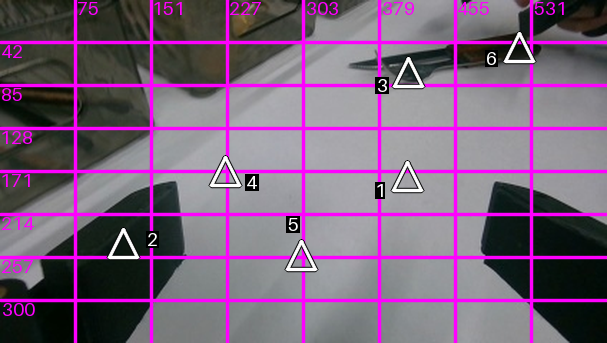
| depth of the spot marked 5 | 15.0 cm |
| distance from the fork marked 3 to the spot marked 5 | 19.4 cm |
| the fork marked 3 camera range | 26.6 cm |
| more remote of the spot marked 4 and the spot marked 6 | the spot marked 6 |
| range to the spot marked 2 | 6.2 cm |
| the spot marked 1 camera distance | 19.0 cm |
